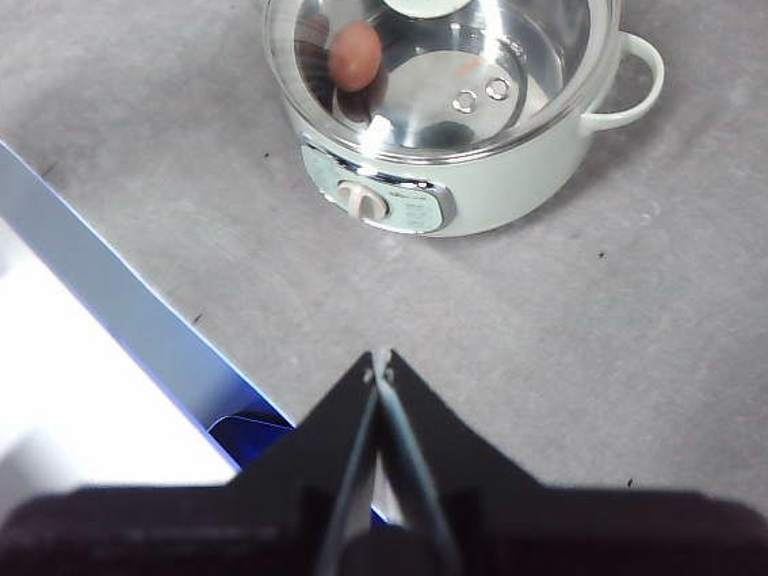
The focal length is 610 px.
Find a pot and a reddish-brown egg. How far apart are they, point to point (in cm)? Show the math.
Pot: pixel (480, 182), depth: about 39.5 cm
Reddish-brown egg: pixel (356, 52), depth: about 46.8 cm
Gap across the image: about 13.6 cm
Depth gap = 46.8 - 39.5 = 7.3 cm
Total distance = sqrt(gap across the image^2 + depth gap^2) = sqrt(13.6^2 + 7.3^2) = 15.4 cm
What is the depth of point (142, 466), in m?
0.450
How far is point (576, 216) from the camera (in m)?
0.491
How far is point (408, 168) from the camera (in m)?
0.383
